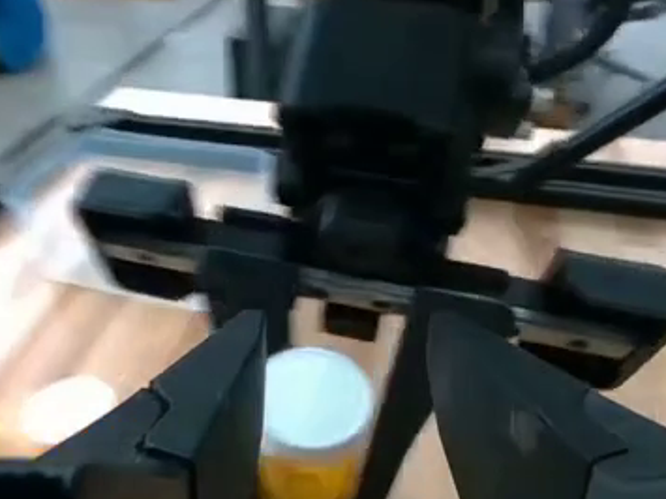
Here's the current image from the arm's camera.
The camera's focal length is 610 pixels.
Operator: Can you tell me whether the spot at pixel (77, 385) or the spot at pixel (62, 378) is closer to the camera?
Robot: the spot at pixel (77, 385)
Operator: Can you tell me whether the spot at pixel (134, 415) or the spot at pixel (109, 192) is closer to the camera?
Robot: the spot at pixel (134, 415)
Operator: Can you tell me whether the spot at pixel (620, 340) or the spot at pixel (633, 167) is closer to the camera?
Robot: the spot at pixel (620, 340)
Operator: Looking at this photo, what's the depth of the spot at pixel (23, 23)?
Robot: 306.5 cm
